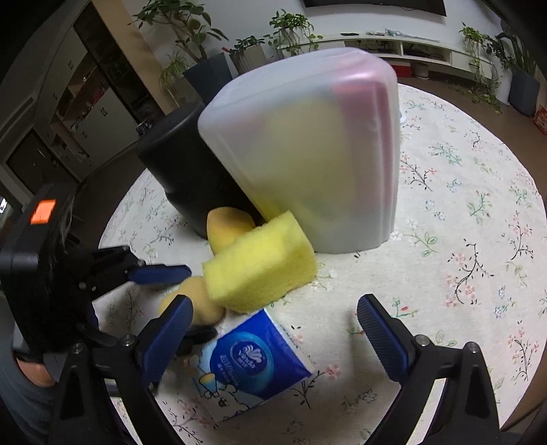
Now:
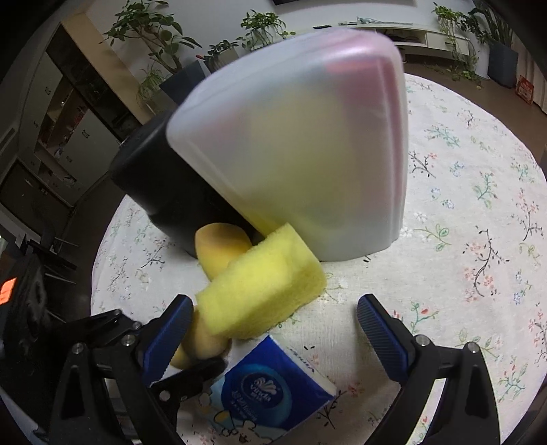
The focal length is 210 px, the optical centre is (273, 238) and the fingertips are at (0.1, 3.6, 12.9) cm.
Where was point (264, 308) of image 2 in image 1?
[259, 281]
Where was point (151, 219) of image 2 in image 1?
[168, 198]
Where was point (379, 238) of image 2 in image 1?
[370, 237]
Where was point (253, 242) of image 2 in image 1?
[258, 224]
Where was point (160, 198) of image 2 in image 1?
[179, 180]
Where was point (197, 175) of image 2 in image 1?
[215, 163]
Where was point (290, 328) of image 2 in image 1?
[281, 308]
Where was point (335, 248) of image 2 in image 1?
[329, 239]
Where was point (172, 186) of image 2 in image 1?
[192, 169]
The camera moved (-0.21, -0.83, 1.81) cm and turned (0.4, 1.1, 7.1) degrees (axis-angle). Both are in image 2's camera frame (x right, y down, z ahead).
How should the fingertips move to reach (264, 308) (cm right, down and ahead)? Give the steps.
Match in image 1: (259, 281)
Lens distortion: too large to triangulate
Estimated depth ~ 9.6 cm
Right of the camera = (x - centre x) * depth / focal length = (264 - 273) * 9.6 / 210 = -0.4 cm
Down from the camera = (y - centre y) * depth / focal length = (308 - 238) * 9.6 / 210 = 3.2 cm
From the fingertips = (right, down, depth) - fingertips = (-0.4, 3.2, 9.6) - (0.1, 3.6, 12.9) = (-0.5, -0.4, -3.3) cm
If I closed now, would that point be between the fingertips? maybe
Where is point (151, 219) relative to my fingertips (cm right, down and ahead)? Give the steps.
Match in image 1: (168, 198)
Lens distortion: too large to triangulate
Estimated depth ~ 14.9 cm
Right of the camera ~ -9.9 cm
Down from the camera ~ -1.5 cm
From the fingertips = (right, down, depth) - fingertips = (-9.9, -1.5, 14.9) - (0.1, 3.6, 12.9) = (-10.0, -5.1, 2.0) cm
If I closed now, would that point be between the fingertips? no
